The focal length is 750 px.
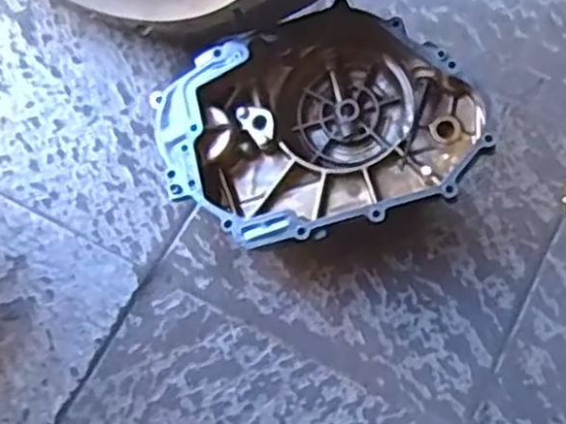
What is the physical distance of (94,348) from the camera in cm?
65.9

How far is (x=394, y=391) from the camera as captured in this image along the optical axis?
2.029 feet

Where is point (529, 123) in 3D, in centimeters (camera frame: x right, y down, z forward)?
(23.4, -8.3, 68.6)

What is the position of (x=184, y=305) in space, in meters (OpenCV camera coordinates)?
(-0.081, 0.080, 0.665)

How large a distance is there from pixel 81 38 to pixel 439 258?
1.339ft

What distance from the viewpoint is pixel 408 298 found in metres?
0.64

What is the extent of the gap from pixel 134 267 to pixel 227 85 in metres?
0.18

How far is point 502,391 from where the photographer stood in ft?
1.99

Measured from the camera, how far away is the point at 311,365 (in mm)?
635

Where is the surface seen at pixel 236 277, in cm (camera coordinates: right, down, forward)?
(-3.7, 5.6, 66.7)

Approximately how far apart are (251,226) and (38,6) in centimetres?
34.7

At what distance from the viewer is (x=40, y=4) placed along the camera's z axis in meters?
0.78

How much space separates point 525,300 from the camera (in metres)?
0.63

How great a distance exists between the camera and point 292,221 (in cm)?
59.6

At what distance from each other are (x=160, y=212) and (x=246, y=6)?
0.677ft

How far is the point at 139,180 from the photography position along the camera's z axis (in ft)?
2.31
